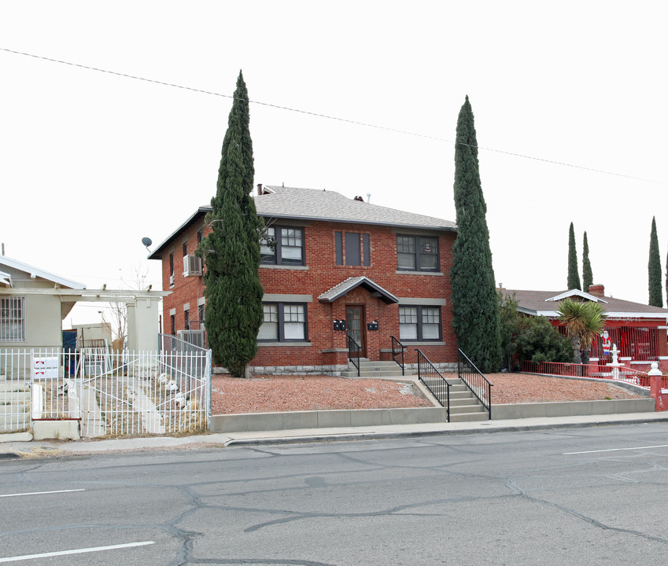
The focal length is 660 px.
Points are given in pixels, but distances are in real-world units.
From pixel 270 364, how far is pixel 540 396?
9532 millimetres

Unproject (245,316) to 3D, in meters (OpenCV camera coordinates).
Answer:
(-2.97, 1.12, 22.16)

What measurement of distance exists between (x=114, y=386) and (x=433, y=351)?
12.6m

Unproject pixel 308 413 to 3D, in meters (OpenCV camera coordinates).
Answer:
(-0.64, 3.32, 16.86)

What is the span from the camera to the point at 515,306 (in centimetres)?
2836

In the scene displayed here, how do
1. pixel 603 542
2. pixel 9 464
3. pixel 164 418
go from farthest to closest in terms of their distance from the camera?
pixel 164 418 > pixel 9 464 > pixel 603 542

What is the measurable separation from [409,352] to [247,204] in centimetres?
884

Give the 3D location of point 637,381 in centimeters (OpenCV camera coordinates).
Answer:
(1152, 374, 2519)

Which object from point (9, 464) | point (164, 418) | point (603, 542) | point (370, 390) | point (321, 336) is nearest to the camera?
point (603, 542)

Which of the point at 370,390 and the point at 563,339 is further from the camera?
the point at 563,339

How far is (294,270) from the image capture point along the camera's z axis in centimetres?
2503

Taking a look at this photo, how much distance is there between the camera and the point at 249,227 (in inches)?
890

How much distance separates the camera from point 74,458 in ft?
41.2

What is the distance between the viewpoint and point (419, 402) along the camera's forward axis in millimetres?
19297

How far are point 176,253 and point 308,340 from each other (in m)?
9.01

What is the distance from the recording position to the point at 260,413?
16.3 m

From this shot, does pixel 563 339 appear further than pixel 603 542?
Yes

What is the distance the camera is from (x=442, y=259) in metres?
28.0

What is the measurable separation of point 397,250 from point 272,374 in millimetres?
7342

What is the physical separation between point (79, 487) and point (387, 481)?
14.3ft

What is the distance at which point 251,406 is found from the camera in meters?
17.1

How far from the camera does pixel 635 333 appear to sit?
32.2 meters

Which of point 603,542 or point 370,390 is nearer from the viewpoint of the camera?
point 603,542
